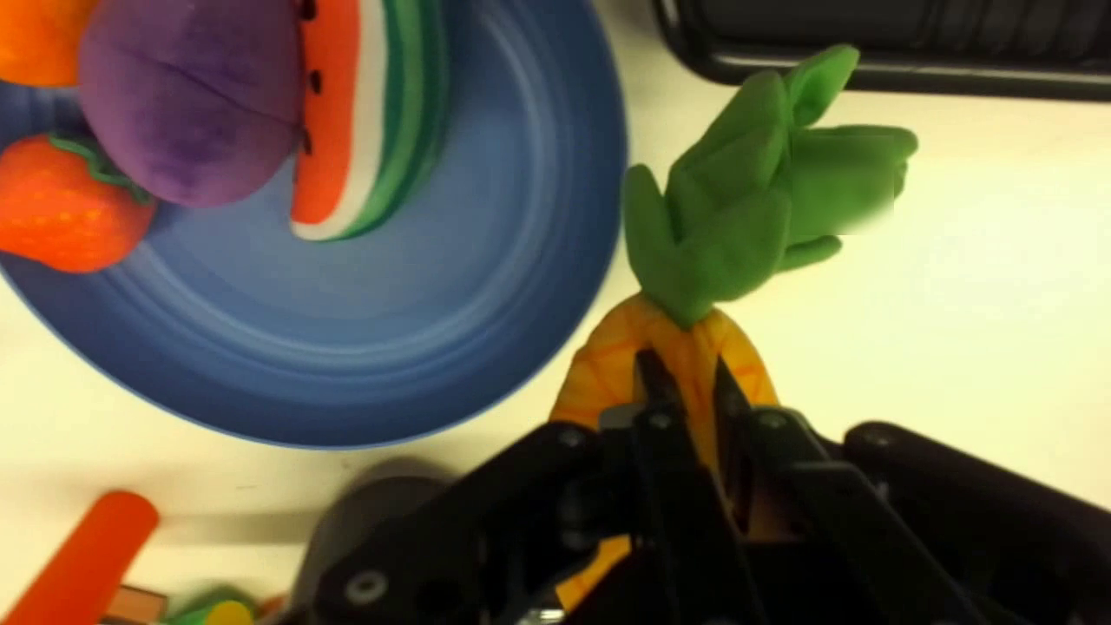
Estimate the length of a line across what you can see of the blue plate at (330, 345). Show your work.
Physical size ~ 23.7 cm
Opposite edges: (137, 392), (622, 114)
Apparent size = sqrt((622 - 137)**2 + (392 - 114)**2) = 559 px
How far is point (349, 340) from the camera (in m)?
0.310
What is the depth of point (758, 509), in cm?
12.0
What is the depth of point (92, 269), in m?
0.257
